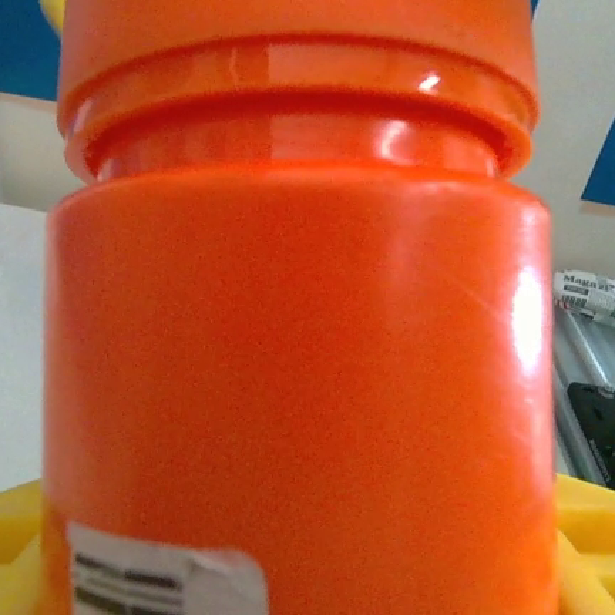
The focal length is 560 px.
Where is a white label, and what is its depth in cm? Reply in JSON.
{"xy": [124, 575], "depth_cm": 5.2}
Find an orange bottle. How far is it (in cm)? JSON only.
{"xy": [298, 414], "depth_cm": 4.9}
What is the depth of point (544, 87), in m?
0.62
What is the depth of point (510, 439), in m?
0.05
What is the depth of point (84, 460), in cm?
5.4
